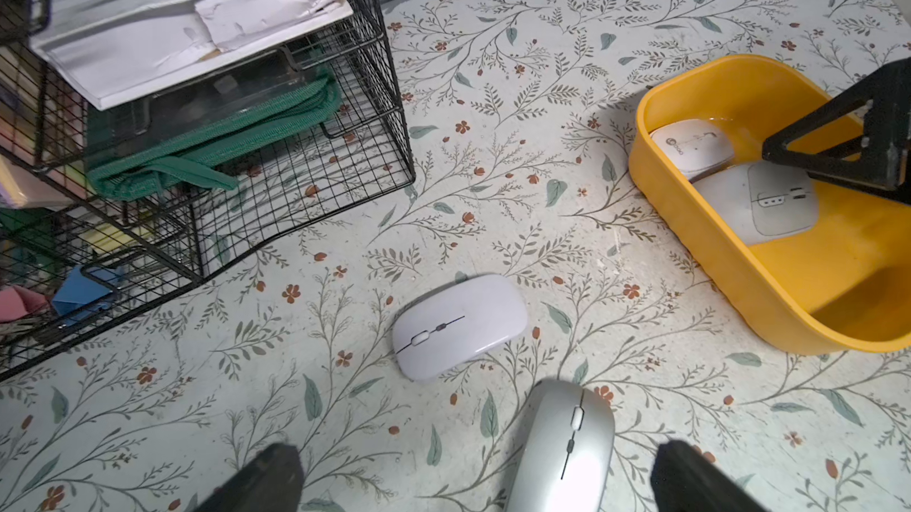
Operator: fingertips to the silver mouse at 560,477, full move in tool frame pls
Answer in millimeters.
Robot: Right 58 millimetres, down 150 millimetres and forward 93 millimetres
